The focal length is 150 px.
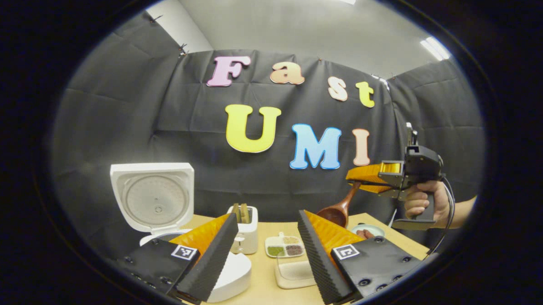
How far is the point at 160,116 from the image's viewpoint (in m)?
0.819

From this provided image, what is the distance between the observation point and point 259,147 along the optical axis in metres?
0.951

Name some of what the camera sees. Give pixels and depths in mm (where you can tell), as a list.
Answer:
- white toaster [245, 226]: 493 mm
- shallow white container [293, 274]
- brown wooden spoon [336, 212]
- white rice cooker [234, 276]

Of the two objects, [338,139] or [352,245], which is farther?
[338,139]

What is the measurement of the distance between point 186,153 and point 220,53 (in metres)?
1.013

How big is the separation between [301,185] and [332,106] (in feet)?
2.335

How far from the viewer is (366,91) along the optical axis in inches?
39.71

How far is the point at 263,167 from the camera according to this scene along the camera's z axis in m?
0.948

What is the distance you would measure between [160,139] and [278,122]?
2.836 feet

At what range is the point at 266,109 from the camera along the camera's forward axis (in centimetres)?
95.7

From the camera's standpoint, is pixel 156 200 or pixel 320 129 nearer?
pixel 156 200

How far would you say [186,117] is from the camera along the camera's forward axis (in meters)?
0.869

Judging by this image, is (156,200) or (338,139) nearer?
(156,200)

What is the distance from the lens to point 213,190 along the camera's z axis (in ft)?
2.961

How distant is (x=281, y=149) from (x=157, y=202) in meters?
0.797

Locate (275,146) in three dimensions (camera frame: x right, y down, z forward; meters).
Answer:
(0.027, -0.046, 0.961)

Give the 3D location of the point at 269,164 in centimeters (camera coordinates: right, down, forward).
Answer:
(-1.2, 8.7, 95.3)

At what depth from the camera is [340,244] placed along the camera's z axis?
7.5 cm
